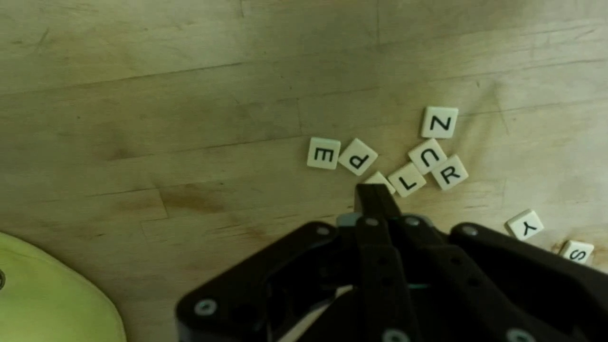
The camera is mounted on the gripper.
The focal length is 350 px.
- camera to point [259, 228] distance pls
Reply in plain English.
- Approximately 9.6 in.
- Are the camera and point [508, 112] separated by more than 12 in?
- Nope.
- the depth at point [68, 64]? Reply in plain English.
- Around 7.6 in.
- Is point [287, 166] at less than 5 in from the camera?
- Nope.
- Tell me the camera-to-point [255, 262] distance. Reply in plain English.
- That's 4.1 in.
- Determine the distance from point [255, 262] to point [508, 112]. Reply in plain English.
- Somewhere around 7.3 in.
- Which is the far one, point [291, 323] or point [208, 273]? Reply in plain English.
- That would be point [208, 273].
